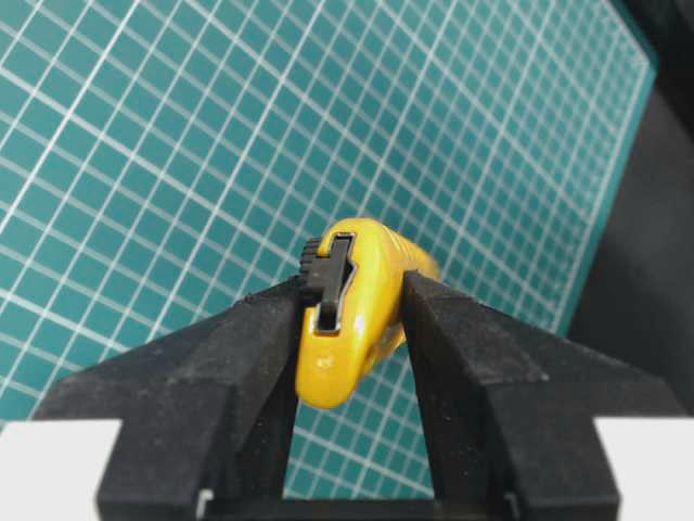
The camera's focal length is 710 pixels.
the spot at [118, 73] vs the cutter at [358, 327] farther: The spot at [118, 73]
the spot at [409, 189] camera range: 25.2cm
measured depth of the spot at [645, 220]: 33.5cm
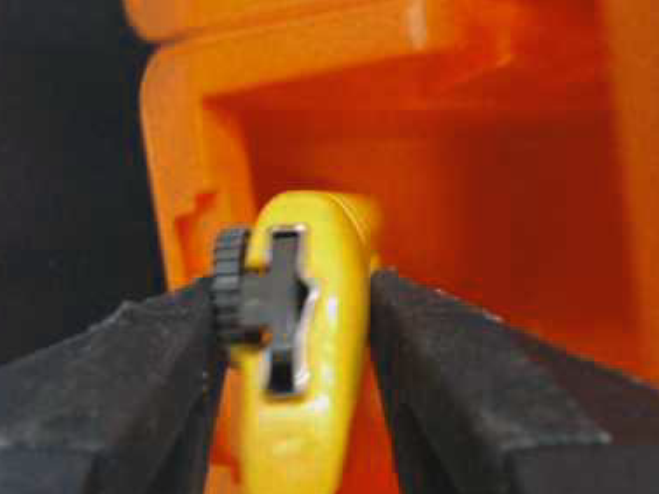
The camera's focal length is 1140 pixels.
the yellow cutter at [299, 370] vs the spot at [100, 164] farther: The spot at [100, 164]
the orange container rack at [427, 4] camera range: 18.7cm
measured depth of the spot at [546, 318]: 31.1cm
